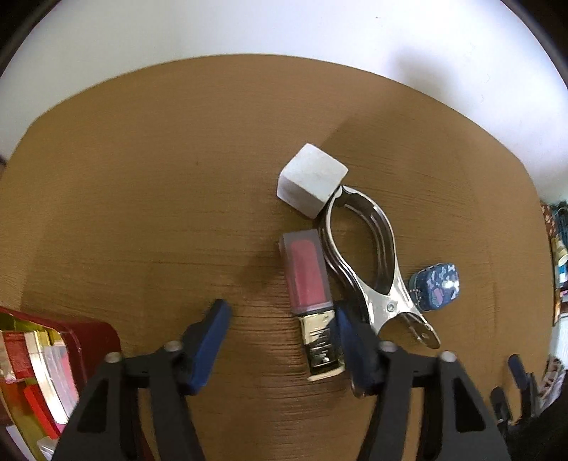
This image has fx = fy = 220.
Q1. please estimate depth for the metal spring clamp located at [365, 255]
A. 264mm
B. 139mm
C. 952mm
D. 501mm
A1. B

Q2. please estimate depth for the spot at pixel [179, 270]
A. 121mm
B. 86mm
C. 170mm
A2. A

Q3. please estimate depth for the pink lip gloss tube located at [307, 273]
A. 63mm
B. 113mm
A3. B

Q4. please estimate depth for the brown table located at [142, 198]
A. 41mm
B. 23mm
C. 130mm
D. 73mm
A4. C

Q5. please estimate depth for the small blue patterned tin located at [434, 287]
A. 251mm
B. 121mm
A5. B

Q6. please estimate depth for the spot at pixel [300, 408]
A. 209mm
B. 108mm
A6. B

